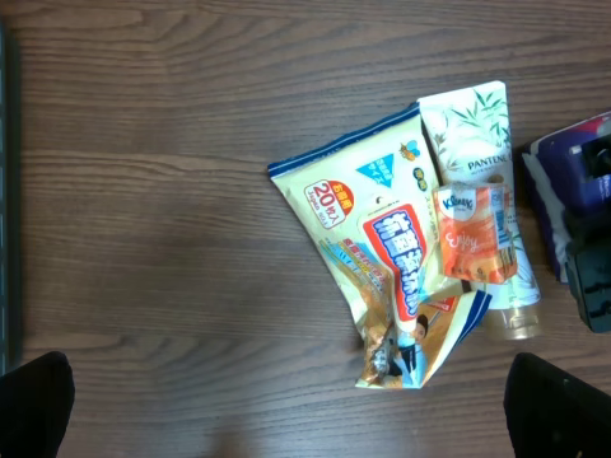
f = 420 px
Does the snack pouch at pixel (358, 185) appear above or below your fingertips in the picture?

Above

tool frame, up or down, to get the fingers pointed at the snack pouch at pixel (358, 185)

down

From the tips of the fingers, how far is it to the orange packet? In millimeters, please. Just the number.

260

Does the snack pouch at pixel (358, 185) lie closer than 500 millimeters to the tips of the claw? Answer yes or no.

Yes

